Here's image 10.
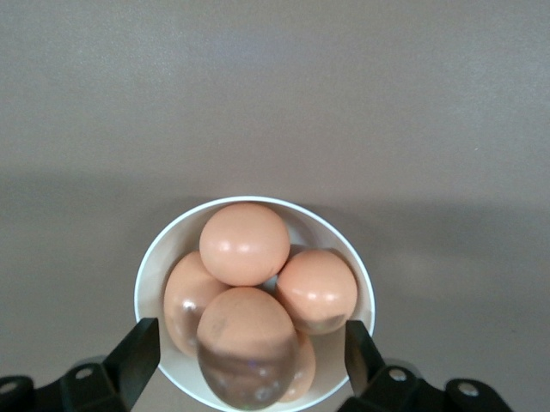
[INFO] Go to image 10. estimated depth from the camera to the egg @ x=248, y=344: 13.6 centimetres
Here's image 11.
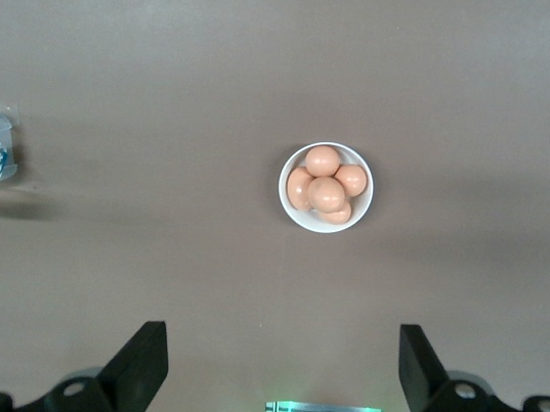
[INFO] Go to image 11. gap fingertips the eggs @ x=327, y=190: 32.1 centimetres
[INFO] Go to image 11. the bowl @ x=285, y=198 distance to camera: 51.4 centimetres
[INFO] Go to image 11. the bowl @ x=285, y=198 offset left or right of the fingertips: 2.2 centimetres to the left
